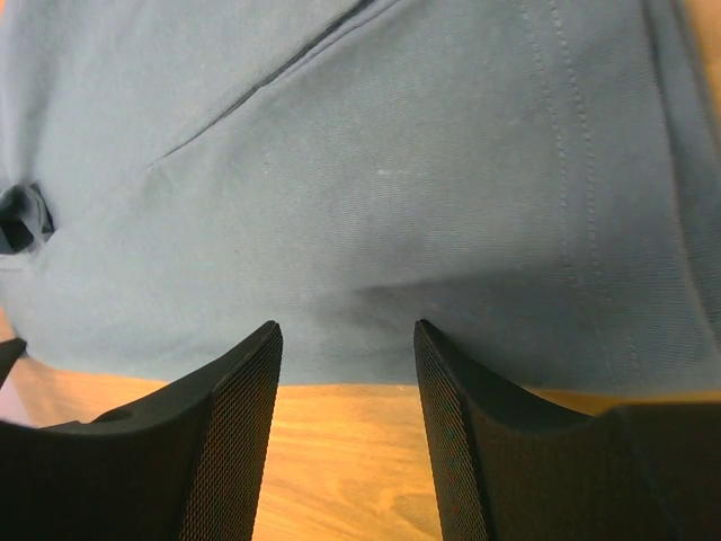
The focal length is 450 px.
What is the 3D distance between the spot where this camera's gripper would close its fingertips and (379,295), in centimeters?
1.8

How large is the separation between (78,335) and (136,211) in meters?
0.189

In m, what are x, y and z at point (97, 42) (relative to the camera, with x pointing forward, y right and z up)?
(0.211, -0.127, 0.111)

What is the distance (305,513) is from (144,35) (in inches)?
9.66

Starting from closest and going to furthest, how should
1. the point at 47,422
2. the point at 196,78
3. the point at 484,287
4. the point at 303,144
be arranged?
the point at 484,287
the point at 303,144
the point at 196,78
the point at 47,422

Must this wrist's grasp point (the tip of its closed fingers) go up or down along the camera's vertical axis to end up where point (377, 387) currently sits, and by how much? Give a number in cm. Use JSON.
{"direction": "down", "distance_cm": 2.5}

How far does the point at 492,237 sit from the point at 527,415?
0.064 m

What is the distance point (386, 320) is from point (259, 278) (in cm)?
6.6

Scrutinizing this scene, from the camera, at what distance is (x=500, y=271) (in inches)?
5.01

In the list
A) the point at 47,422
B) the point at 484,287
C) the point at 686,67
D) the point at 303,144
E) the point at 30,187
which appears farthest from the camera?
the point at 47,422

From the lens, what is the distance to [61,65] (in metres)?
0.237

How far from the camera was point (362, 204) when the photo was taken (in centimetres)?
14.9

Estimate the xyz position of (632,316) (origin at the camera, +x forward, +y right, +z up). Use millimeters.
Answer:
(110, 67, -11)

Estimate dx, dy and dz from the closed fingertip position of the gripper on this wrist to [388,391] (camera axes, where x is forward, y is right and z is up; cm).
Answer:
(2.2, 1.5, -2.6)

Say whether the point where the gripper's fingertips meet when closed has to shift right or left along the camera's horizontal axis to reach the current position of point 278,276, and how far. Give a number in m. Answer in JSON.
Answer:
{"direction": "left", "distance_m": 0.030}

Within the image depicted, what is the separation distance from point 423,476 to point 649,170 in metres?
0.135

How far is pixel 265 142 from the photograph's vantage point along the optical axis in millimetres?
166

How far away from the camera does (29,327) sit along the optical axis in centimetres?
45.0

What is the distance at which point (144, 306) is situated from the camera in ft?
0.894

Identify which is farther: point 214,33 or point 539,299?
point 214,33

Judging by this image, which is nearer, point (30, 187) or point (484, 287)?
point (484, 287)

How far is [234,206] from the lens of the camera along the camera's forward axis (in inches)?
7.46

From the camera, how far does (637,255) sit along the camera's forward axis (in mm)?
105

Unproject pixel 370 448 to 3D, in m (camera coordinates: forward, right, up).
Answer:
(0.189, 0.003, -0.074)

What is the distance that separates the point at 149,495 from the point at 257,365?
56 mm

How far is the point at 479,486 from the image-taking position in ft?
0.220
